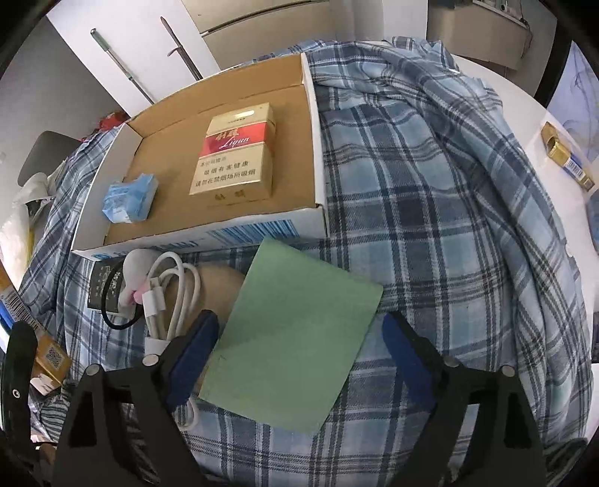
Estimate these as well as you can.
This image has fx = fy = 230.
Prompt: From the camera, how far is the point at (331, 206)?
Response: 14.7cm from the camera.

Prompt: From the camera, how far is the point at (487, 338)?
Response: 9.5cm from the camera.

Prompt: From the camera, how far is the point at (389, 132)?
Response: 15.8cm from the camera.

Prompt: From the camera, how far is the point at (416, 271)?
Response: 12.2cm from the camera.

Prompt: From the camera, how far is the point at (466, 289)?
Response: 11.0cm from the camera.

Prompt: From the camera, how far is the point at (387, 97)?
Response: 16.8cm from the camera.

